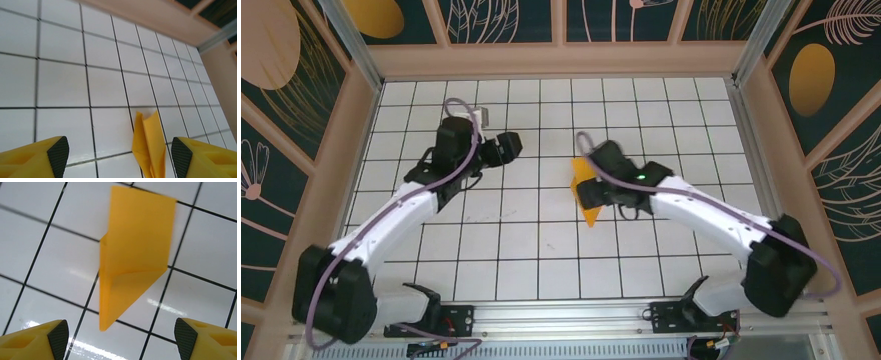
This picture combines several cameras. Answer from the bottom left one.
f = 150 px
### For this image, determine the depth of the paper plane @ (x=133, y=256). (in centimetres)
20.0 centimetres

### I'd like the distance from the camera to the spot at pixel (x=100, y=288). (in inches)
8.4 inches

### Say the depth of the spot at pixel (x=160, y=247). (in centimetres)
21.1 centimetres

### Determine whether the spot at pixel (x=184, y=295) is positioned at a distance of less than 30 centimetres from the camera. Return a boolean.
true

